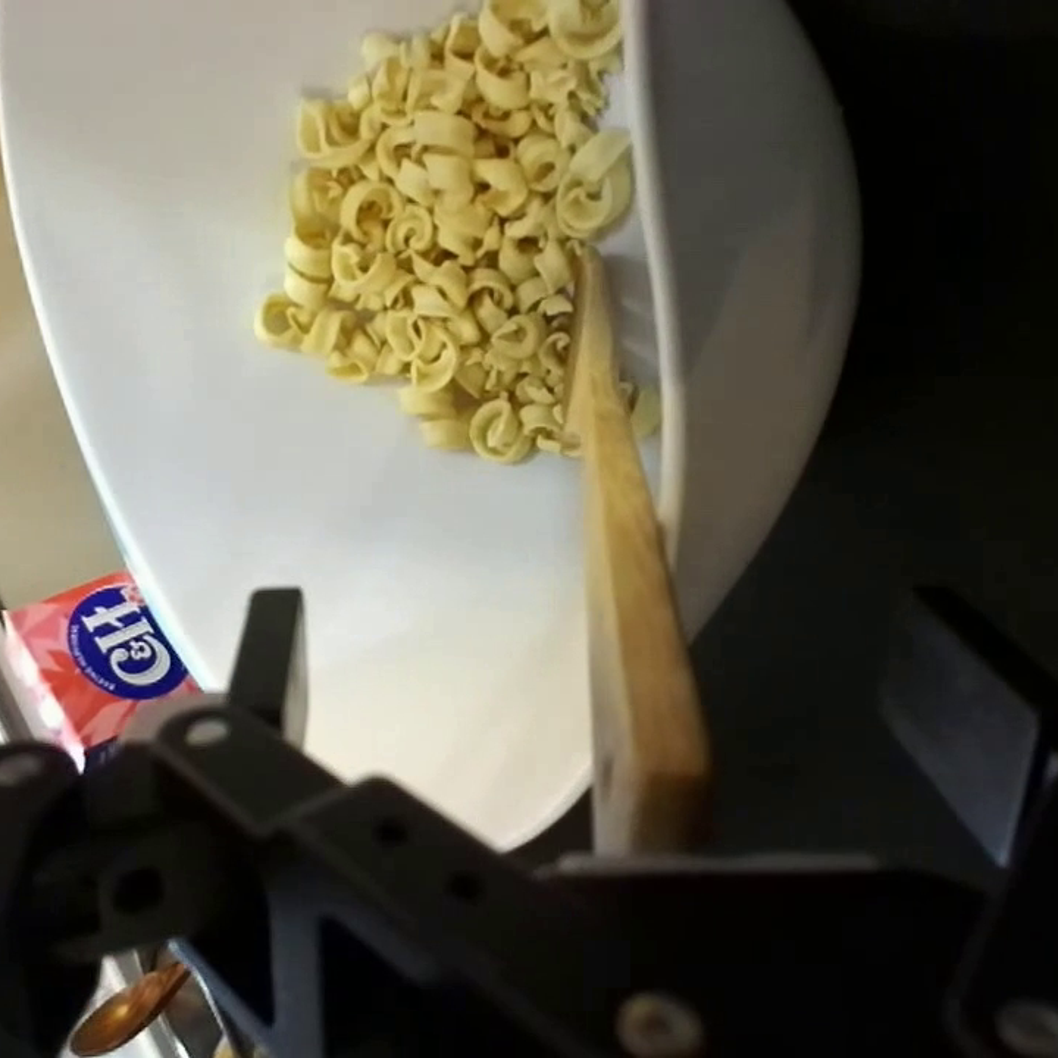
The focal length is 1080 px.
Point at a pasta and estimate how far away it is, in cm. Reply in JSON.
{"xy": [463, 178], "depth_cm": 36.2}
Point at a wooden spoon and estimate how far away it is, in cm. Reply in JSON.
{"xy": [647, 710], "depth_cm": 11.5}
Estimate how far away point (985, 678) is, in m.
0.135
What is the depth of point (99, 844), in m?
0.110
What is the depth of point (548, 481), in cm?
39.4
